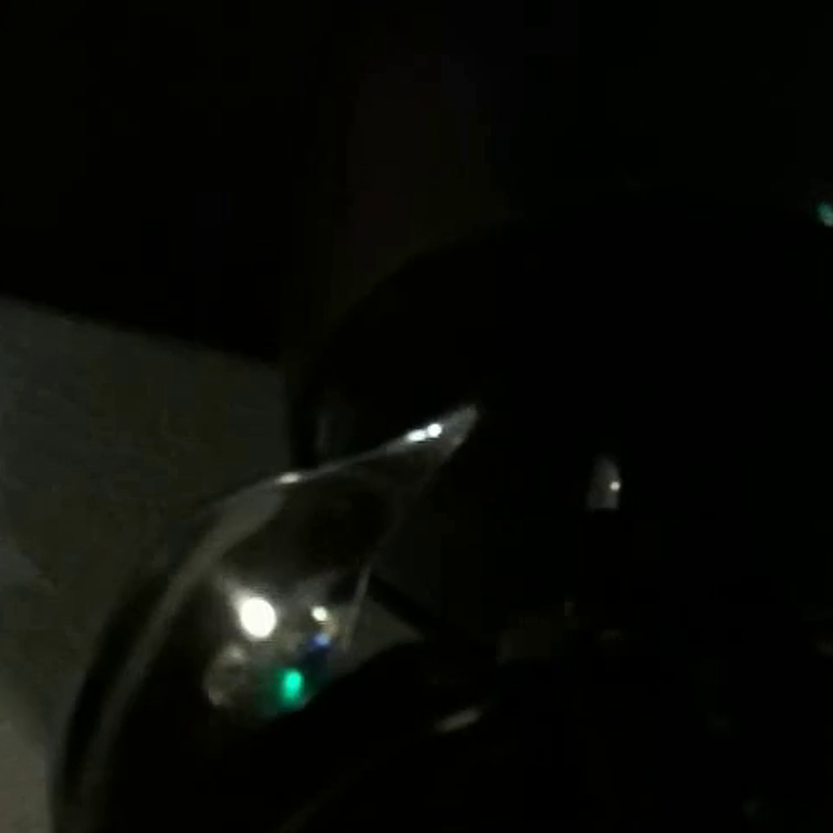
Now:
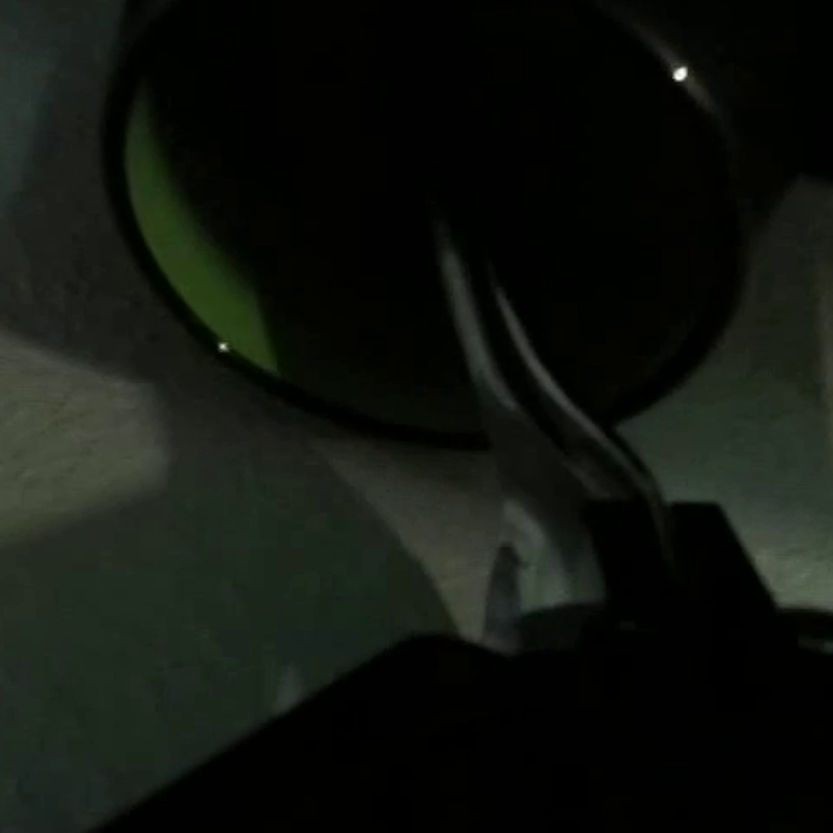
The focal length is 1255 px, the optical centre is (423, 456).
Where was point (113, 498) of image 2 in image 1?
out of view
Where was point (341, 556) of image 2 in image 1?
out of view
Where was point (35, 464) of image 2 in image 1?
out of view
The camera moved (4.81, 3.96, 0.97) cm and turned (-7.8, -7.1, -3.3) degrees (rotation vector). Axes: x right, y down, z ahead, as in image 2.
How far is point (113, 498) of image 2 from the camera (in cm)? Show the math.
In image 1: out of view, so can't triangulate
Depth ≈ 20.0 cm
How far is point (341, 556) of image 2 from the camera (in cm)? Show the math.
In image 1: out of view, so can't triangulate
Depth ≈ 20.2 cm
